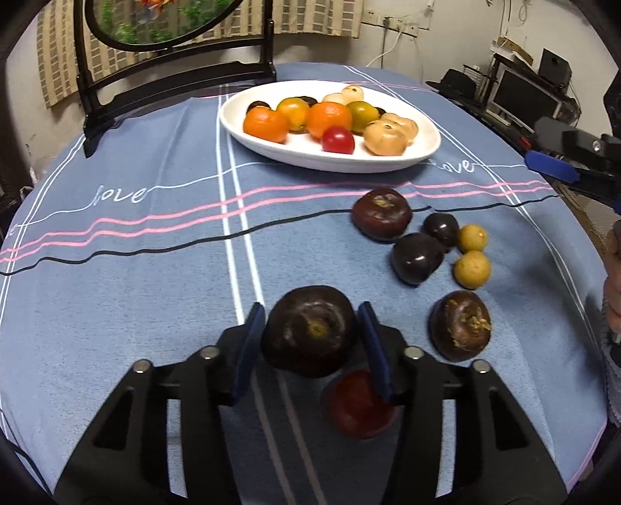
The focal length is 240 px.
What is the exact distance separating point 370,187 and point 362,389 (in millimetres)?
160

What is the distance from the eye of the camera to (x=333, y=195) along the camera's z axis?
0.19 metres

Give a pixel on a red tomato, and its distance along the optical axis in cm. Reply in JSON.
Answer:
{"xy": [359, 404], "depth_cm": 7.9}

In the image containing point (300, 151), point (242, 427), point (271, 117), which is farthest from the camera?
point (271, 117)

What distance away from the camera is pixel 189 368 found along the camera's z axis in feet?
0.21

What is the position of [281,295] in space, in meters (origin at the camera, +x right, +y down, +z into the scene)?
(-0.016, 0.027, 0.132)

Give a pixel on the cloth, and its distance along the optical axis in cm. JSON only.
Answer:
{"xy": [136, 272], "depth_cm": 12.8}

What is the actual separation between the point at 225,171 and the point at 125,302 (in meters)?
0.14

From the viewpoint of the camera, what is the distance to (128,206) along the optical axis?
0.532ft

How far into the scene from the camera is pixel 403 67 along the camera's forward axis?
3.029ft

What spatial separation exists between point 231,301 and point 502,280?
197 millimetres

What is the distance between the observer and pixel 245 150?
215 mm

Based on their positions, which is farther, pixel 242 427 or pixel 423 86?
pixel 423 86

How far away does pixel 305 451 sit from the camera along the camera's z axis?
7.9 cm

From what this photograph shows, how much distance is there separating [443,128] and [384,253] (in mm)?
282

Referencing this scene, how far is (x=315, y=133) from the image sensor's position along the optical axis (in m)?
0.22

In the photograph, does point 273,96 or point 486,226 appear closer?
point 486,226

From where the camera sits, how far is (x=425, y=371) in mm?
65

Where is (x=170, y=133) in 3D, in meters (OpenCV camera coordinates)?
(-0.180, -0.145, 0.244)
